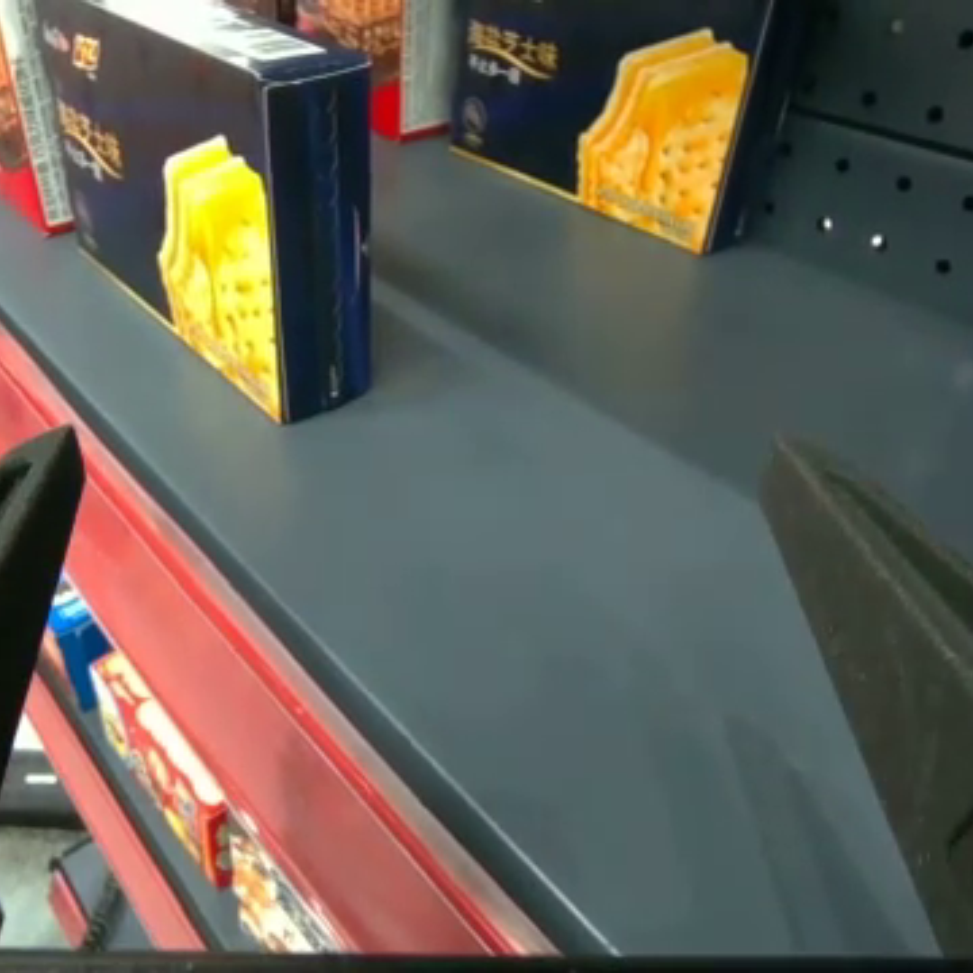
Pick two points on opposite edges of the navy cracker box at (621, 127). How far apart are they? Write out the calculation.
Physical size ≈ 16.1 cm
Opposite edges: (455, 127), (777, 127)
Size in the image = 777 − 455 = 322 px
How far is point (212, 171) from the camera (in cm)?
26.7
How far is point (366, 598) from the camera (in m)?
0.239
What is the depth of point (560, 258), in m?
0.390
